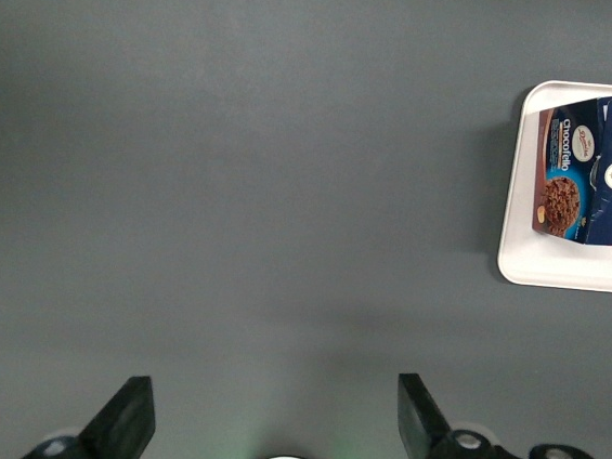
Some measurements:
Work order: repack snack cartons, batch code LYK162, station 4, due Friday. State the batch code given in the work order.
LYK162
So how far away from us is the surface at (98, 218) in this picture? [inches]
Around 22.8 inches
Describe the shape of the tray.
The visible part looks rectangular with rounded corners.
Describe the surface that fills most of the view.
It is a plain, smooth grey surface.
From the camera's point of view, which is nearer: the surface at (350, 377) or the cookie box @ (589, 170)?
The cookie box @ (589, 170)
How far from the camera would you say the surface at (189, 54) is? [inches]
Around 20.9 inches
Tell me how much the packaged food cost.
Can't tell from the photo.
